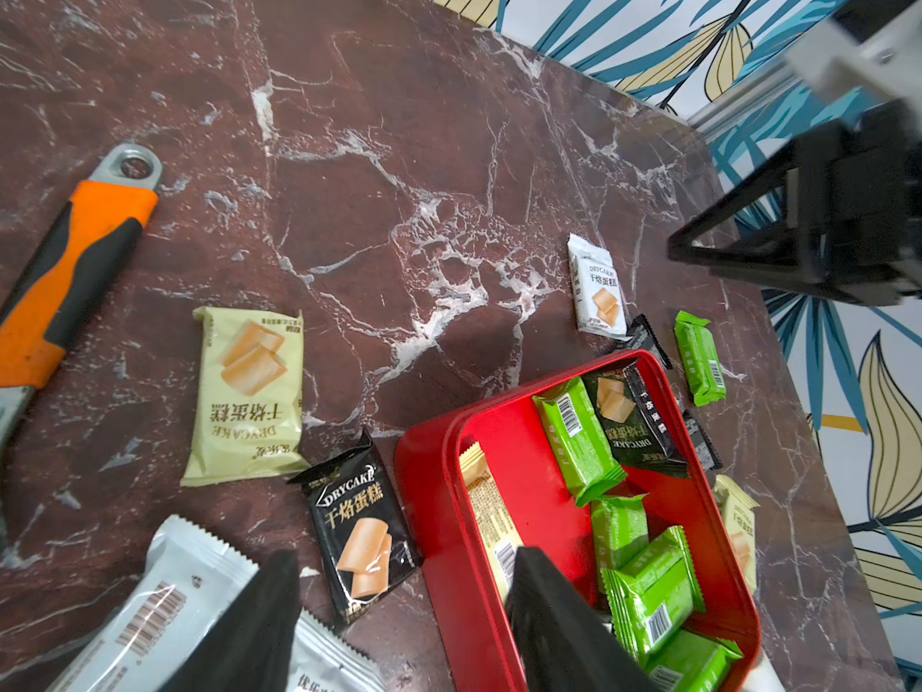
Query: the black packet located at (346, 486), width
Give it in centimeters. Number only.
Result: 4.2
